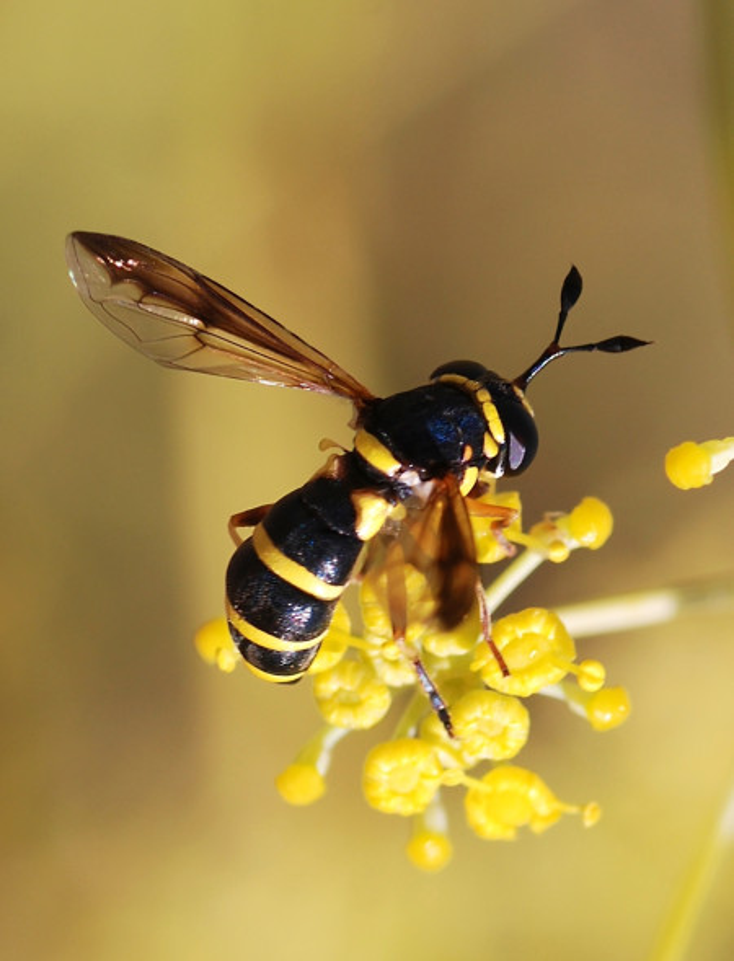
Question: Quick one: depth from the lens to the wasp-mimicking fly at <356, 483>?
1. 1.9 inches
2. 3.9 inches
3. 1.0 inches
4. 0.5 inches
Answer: 1

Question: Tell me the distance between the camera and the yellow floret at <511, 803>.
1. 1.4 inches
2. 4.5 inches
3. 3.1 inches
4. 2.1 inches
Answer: 4

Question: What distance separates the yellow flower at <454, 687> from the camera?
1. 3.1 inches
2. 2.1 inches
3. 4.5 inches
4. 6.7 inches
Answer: 2

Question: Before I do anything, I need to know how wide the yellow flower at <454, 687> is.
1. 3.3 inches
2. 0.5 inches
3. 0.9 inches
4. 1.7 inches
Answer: 2

